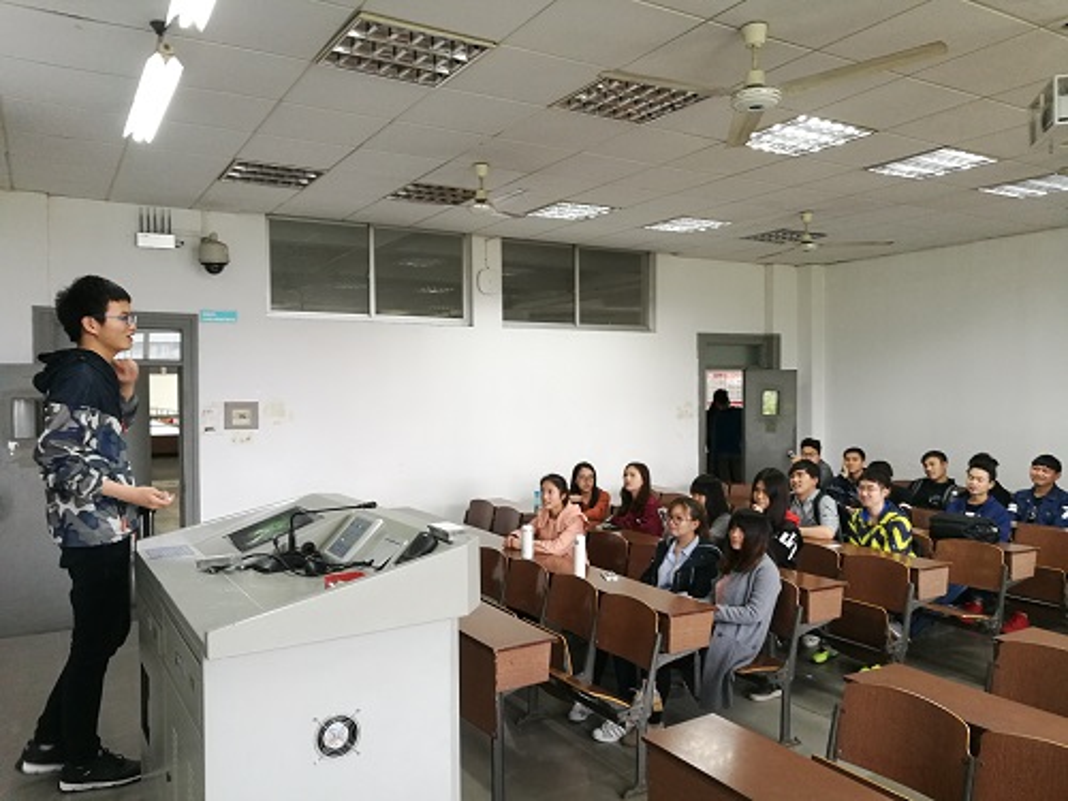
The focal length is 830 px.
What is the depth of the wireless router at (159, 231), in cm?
656.8
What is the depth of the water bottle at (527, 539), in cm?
519.3
